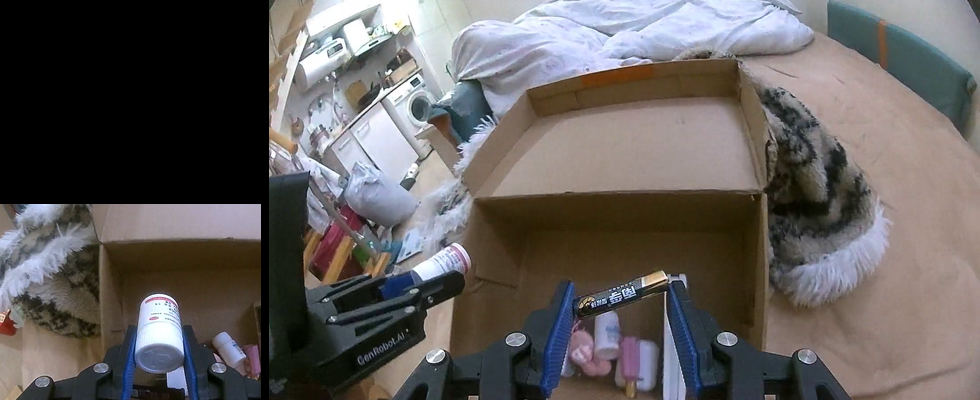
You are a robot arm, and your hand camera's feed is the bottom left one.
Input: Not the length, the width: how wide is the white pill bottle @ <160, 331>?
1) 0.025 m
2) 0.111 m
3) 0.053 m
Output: 1) 0.025 m
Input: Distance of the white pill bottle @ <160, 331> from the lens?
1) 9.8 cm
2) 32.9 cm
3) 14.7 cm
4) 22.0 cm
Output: 1) 9.8 cm
